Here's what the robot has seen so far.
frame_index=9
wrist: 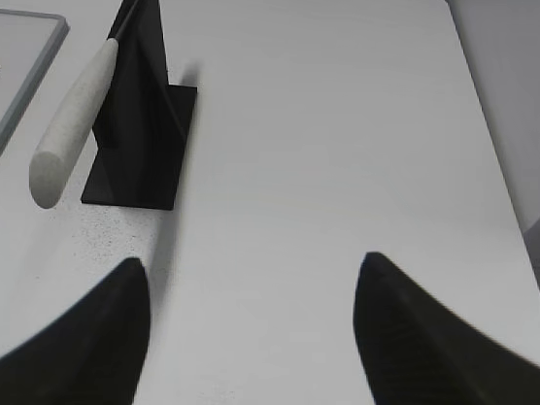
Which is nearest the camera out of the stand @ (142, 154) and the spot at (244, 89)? the stand @ (142, 154)
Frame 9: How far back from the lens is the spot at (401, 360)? about 3.6 in
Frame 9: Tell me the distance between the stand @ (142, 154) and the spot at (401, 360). about 13.7 in
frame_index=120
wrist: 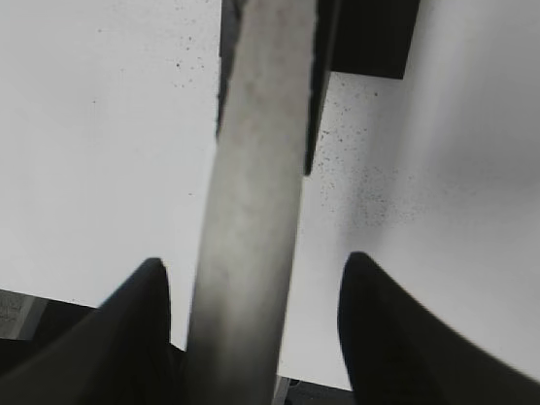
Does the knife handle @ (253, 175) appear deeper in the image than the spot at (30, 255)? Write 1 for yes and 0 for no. 0
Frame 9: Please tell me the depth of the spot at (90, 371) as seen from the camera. about 3.1 in
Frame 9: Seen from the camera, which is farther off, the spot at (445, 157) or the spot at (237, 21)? the spot at (237, 21)
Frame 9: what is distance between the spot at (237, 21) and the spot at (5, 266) about 14.9 in
